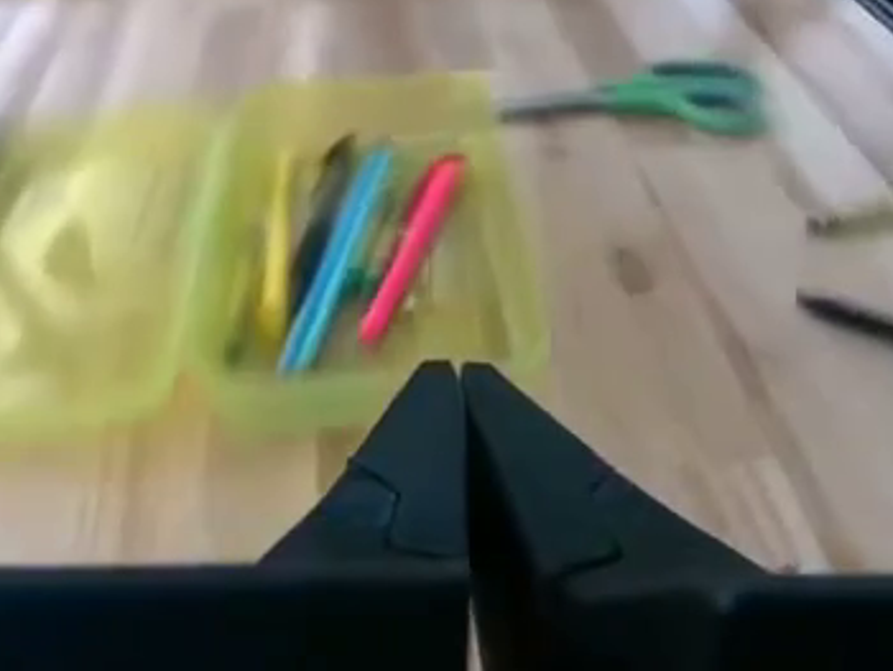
Looking at this image, if the gripper moves 40 cm forward, will the fingertips travel beyond the blue pencil at (304, 338)?
Answer: Yes
Relative to the blue pencil at (304, 338), is the gripper on the right or the left in this photo?
Answer: Right
